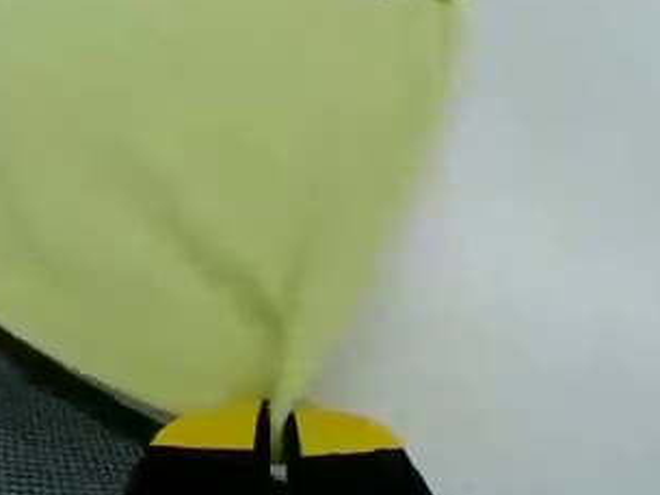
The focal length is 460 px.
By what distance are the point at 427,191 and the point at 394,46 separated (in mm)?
77

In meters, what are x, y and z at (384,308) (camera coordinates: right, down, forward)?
(0.019, 0.022, 0.162)

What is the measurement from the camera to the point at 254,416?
4.09 inches

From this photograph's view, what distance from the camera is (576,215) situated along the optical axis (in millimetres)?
176

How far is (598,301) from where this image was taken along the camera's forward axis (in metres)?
0.164

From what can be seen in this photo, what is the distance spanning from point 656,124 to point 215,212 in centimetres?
22.7

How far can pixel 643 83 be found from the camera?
0.667ft

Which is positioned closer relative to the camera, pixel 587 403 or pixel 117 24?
pixel 587 403

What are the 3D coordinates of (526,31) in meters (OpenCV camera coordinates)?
(0.109, -0.113, 0.211)

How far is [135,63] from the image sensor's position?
195 mm

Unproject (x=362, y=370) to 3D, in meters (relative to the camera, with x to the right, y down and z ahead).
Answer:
(0.012, 0.043, 0.154)

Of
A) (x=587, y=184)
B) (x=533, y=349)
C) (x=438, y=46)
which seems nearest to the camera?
(x=533, y=349)

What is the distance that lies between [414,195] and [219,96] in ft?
0.309

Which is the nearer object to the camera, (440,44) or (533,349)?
(533,349)

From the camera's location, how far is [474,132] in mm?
188

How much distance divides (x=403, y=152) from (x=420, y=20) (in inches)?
3.21

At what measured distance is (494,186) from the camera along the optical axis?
18.0cm

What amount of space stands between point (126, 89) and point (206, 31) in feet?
0.165

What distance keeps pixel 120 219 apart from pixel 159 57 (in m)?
0.087

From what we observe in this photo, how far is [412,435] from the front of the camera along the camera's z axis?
14.8 cm

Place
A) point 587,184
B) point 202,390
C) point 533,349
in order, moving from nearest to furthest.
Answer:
point 202,390
point 533,349
point 587,184

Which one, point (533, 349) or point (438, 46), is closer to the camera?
point (533, 349)

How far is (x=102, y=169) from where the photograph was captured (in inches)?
6.87
